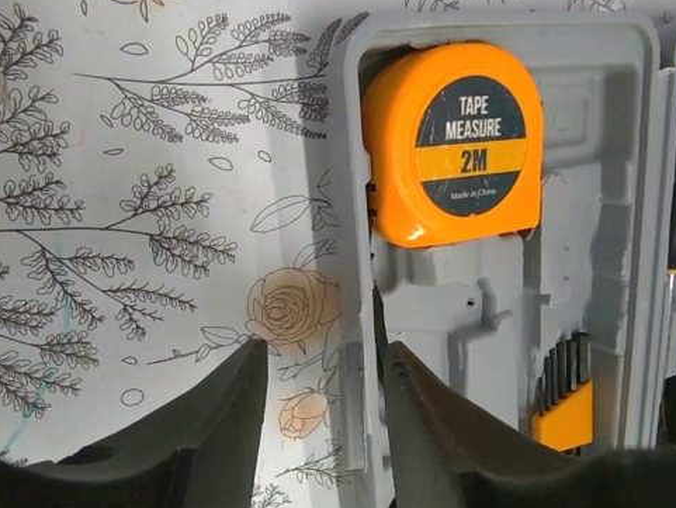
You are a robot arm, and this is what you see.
Camera-wise, the spot at pixel (406, 396) or the spot at pixel (66, 85), which is closer?
The spot at pixel (406, 396).

When you look at this picture and think about how far things are from the camera, which would you say is nearer, the spot at pixel (519, 321) or the spot at pixel (390, 410)?
The spot at pixel (390, 410).

Measure the spot at pixel (108, 380) to the spot at pixel (390, 410), straight line.
3.3 inches.

Depth estimate for the spot at pixel (326, 214), please.
7.0 inches.

what is distance of the spot at pixel (367, 431) to the camera
6.8 inches.

How far is the spot at pixel (108, 380) from where the picture was taken?
6.2 inches.

